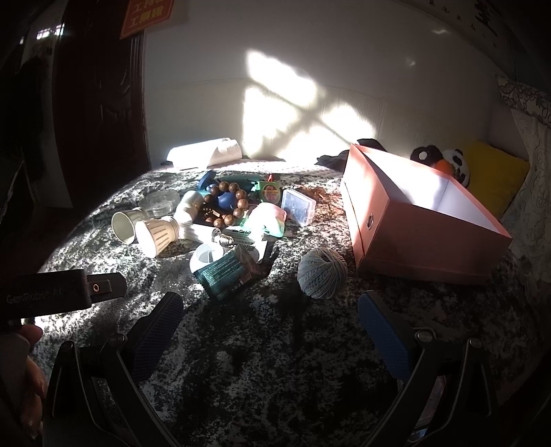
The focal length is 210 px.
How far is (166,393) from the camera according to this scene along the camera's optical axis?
0.484 ft

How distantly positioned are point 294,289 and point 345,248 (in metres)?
0.133

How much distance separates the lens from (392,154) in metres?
0.449

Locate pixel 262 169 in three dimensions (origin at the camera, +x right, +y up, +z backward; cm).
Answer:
(-2.4, 20.1, -64.6)

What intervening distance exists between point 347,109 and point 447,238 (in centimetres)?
63.4

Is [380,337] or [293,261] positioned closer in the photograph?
[380,337]

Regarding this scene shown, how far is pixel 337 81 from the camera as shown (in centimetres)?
60.1

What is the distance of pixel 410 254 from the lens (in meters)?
0.267

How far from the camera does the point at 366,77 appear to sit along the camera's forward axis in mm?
568

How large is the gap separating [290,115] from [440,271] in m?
0.702

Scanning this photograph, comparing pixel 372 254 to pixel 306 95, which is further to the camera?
pixel 306 95

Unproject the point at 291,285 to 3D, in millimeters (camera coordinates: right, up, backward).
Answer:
(29, -71, -281)

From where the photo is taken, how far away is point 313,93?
0.643 metres

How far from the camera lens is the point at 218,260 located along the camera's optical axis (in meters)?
0.268

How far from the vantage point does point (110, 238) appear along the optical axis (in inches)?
13.05

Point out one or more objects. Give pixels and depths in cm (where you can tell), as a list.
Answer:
- open pink box [416, 220]: 23.6 cm
- yellow pillow [493, 178]
- folded white cloth [205, 153]: 61.4 cm
- clear case [297, 206]

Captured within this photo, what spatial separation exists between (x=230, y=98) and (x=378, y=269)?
764mm

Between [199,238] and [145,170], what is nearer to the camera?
[199,238]
